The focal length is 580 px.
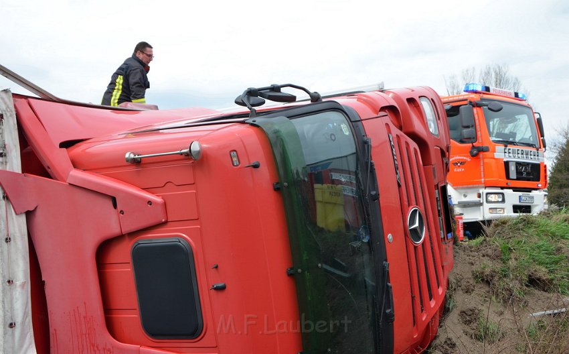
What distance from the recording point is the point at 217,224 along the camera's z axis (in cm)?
250

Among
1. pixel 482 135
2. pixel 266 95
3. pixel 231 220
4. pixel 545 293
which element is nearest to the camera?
pixel 231 220

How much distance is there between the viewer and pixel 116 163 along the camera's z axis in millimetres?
2746

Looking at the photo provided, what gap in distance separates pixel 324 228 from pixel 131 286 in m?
0.95

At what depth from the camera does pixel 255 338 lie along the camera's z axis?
2498 millimetres

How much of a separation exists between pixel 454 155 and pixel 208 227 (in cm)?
687

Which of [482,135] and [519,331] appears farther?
[482,135]

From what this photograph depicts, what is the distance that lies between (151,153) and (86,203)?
40cm

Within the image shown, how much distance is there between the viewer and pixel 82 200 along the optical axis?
2.73m

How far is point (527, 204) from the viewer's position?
8859 mm

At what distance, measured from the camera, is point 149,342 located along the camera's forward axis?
2.68 metres

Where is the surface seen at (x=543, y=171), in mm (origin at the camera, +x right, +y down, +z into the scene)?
(4239, -93, 9422)

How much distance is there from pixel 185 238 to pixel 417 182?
1.43 m

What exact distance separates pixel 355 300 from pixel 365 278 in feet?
0.37

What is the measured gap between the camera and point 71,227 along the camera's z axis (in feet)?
9.07

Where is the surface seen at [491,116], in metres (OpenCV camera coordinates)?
(3.11, -0.90, 8.70)

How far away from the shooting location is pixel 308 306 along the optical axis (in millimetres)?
2521

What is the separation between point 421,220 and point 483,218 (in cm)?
569

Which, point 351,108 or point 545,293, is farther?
point 545,293

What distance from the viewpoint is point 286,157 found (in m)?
2.56

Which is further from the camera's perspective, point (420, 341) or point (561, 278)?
point (561, 278)

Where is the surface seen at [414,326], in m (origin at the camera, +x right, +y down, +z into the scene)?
(0.67, 0.77, 2.98)

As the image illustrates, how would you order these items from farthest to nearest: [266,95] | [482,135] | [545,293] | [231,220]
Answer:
[482,135], [545,293], [266,95], [231,220]
